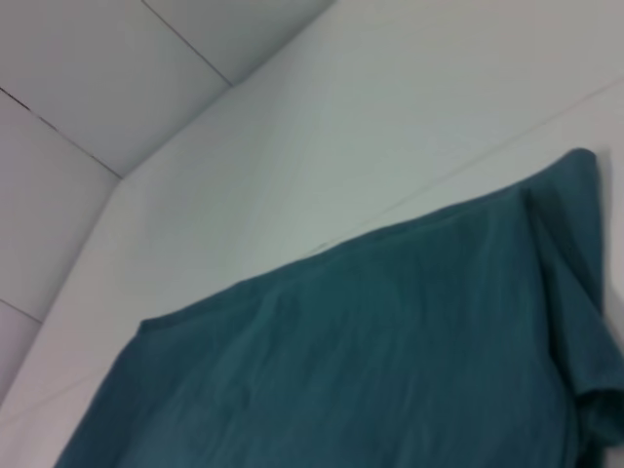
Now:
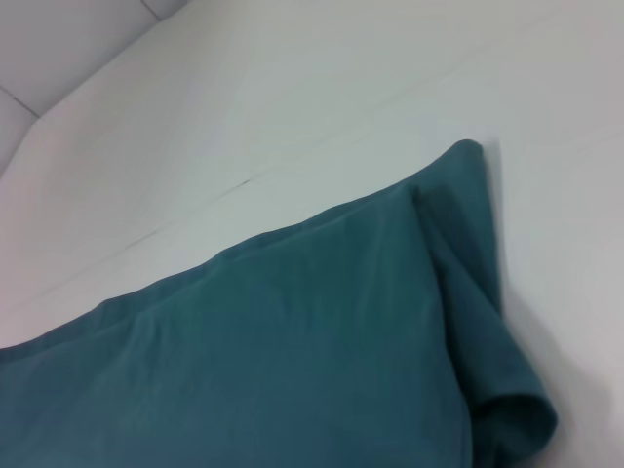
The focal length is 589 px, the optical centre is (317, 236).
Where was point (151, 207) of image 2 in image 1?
[233, 269]
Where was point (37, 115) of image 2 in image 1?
[121, 177]
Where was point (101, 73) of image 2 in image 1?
[179, 137]
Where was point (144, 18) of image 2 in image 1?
[217, 85]
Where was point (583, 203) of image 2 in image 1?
out of view
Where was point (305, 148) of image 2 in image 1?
[380, 214]
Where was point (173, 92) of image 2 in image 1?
[248, 156]
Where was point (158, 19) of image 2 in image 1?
[230, 85]
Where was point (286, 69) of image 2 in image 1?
[356, 135]
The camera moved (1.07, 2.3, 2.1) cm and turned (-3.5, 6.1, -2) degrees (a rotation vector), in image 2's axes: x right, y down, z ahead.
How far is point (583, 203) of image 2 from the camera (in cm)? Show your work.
Same point in image 1: out of view, so can't triangulate
Depth ≈ 28.3 cm
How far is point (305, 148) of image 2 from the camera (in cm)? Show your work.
Same point in image 1: (380, 214)
Lens distortion: small
With the camera's turn undone = (380, 214) rotated by (3.5, -6.1, 2) degrees = (319, 179)
Disparity in y = 179 - 148 = 31 px
Pixels from centre = 179 - 236 = -57 px
Depth = (focal length * move down - pixels from centre * move ahead) / disparity = (589 * 2.3 - (-57) * 2.1) / 31 = (1354.7 - (-119.7)) / 31 = 1474.4 / 31 = 47.6 cm
